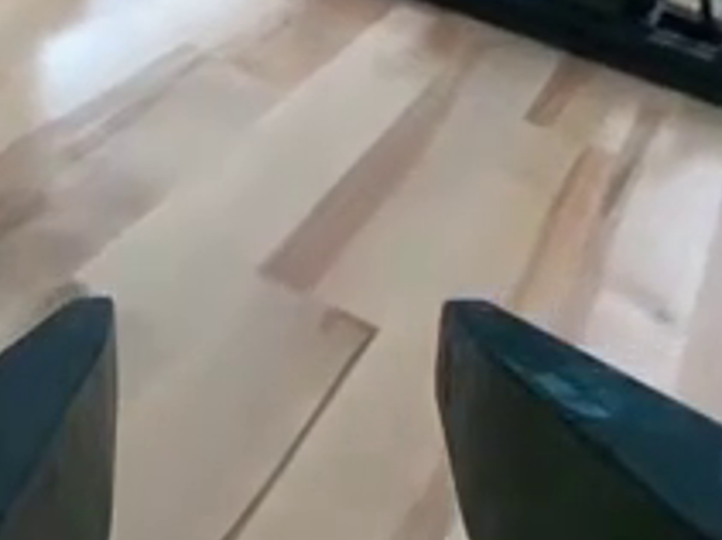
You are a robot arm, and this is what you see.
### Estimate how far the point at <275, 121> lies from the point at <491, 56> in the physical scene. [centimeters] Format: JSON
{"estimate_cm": 15.9}

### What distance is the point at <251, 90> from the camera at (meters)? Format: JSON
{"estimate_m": 0.471}

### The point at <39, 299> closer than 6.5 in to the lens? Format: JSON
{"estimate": false}

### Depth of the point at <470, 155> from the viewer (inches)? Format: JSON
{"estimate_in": 18.7}

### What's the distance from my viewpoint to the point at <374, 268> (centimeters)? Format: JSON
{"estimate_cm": 38.7}

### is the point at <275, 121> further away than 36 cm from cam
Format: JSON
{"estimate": true}

